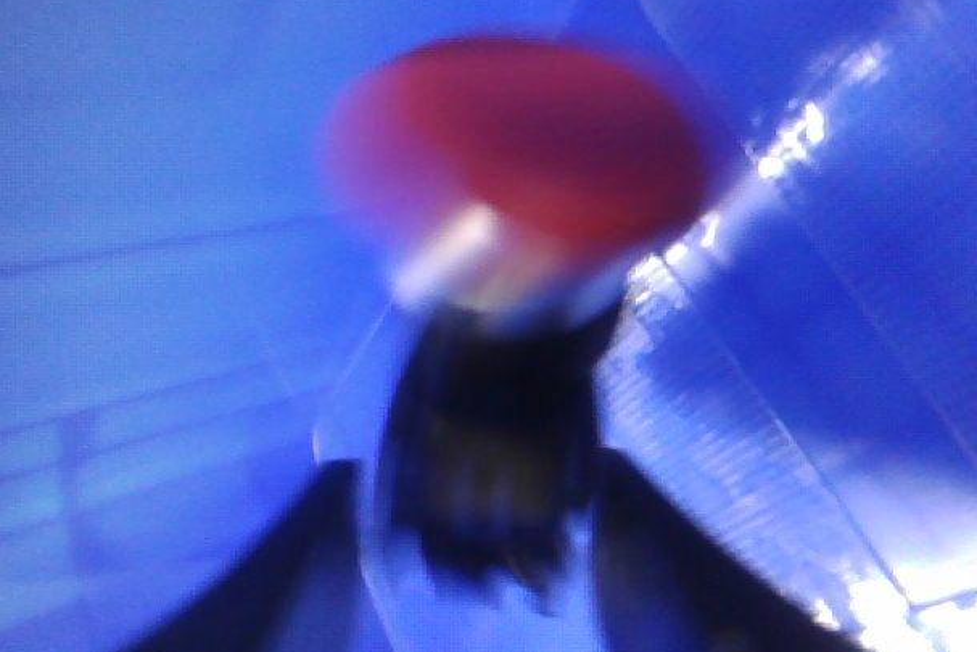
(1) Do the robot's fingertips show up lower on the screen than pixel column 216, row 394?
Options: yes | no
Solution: yes
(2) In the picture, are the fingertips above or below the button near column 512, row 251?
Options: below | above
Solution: below
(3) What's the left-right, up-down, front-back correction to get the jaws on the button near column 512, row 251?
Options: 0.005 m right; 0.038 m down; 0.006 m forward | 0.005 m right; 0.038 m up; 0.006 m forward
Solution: 0.005 m right; 0.038 m up; 0.006 m forward
